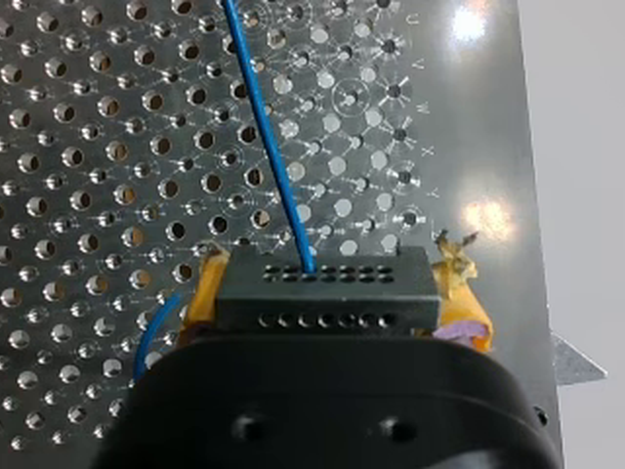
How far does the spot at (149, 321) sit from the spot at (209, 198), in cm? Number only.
6.9
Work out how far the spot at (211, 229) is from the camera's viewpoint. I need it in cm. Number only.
29.3
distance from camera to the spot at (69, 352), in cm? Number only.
29.8
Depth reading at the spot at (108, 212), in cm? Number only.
28.8
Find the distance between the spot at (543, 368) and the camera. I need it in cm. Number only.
30.1
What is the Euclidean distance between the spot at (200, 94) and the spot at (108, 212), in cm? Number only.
7.2
